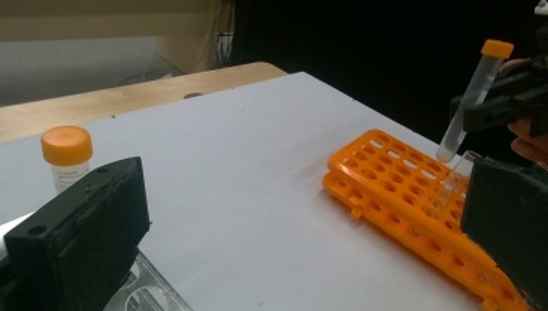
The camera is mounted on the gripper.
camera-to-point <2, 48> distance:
1803 millimetres
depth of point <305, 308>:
249 millimetres
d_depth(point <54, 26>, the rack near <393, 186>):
980 millimetres
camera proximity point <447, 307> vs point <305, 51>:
Point <447, 307>
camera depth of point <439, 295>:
290 millimetres
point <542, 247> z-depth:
70 millimetres
